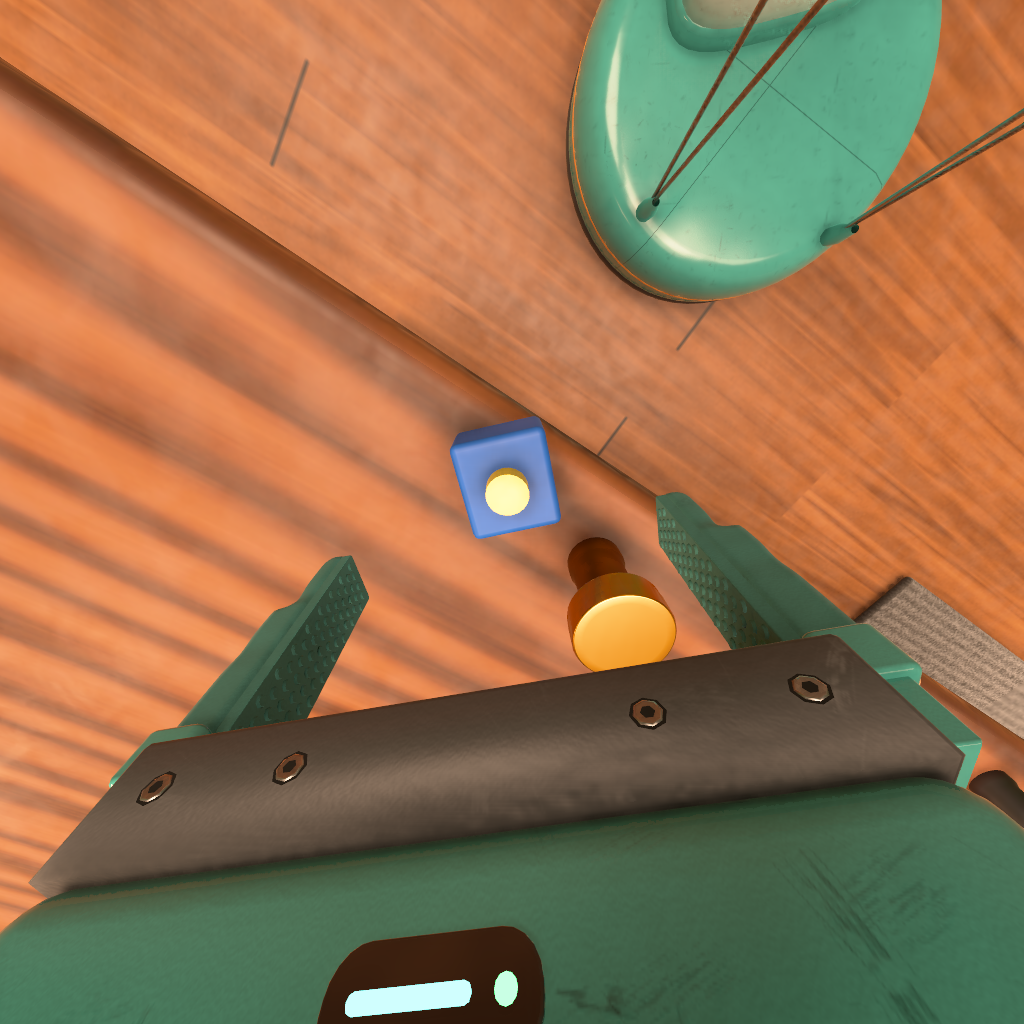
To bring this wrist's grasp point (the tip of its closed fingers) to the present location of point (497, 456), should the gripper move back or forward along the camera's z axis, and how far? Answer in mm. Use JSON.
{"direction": "forward", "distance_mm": 57}

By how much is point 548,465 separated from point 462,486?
0.151ft

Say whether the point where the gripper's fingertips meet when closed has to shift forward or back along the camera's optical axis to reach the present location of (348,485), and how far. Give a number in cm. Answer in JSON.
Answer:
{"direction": "forward", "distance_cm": 9.9}

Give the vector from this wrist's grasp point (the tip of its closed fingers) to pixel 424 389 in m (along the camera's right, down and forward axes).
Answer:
(-0.046, -0.082, 0.078)

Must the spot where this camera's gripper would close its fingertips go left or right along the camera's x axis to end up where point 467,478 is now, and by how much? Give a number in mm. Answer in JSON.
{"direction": "left", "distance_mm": 20}

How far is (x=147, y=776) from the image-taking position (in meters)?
0.062

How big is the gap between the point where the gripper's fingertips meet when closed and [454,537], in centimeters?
11.9

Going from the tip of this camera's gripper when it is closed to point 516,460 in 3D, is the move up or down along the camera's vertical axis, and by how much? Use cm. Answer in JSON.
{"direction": "up", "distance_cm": 4.0}

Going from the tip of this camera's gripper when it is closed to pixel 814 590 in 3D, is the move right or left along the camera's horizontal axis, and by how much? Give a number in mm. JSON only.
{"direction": "right", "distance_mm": 66}

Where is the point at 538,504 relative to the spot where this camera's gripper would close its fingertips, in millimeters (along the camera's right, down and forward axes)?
(17, -18, 68)

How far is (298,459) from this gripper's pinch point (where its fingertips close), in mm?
161

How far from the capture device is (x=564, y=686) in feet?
0.201

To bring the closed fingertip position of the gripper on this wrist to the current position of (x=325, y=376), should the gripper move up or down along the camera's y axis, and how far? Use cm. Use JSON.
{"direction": "up", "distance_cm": 8.8}

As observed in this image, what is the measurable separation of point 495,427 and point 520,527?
57 mm

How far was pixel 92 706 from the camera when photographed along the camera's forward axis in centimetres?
31.9

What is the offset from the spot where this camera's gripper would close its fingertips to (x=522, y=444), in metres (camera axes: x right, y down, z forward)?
(0.008, -0.048, 0.055)

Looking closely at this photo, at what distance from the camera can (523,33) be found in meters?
0.725

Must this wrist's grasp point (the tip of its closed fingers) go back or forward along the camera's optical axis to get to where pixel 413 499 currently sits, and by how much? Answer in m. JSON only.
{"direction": "forward", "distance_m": 0.103}

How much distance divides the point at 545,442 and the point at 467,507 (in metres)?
0.054

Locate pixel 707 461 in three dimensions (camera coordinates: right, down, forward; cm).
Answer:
(49.3, -12.7, 104.1)
